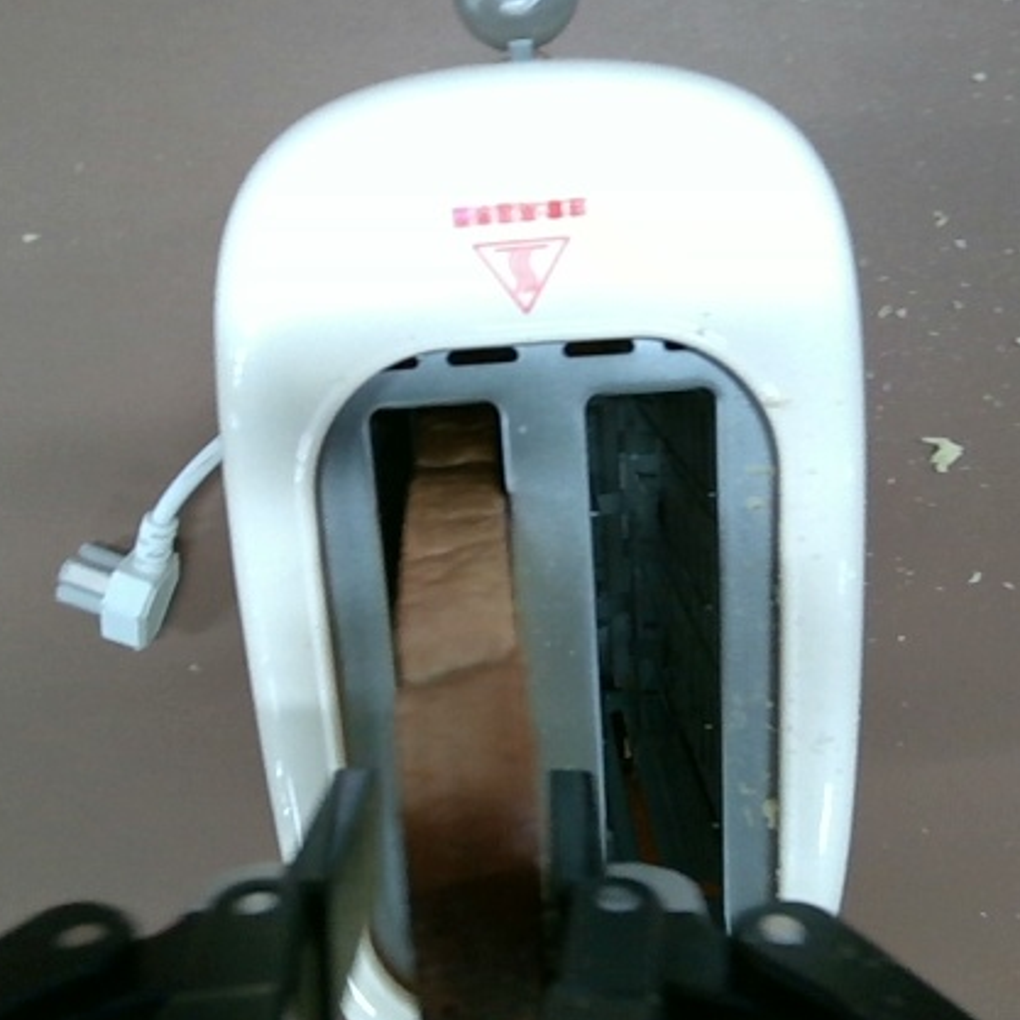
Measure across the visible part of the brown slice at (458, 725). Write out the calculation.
Actual size ≈ 1.9 cm
Endpoints: (396, 730), (530, 720)
Apparent size = √((530 - 396)² + (730 - 720)²) = 134 px
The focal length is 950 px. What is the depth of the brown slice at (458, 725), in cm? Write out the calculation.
Distance = focal length × actual size / apparent size = 950 × 1.9 / 134 = 13.5 cm
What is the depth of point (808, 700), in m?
0.191
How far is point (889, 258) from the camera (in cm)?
33.0
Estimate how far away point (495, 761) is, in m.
0.131
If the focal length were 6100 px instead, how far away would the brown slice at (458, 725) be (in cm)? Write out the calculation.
Distance = focal length × actual size / apparent size = 6100 × 1.9 / 134 = 86.5 cm
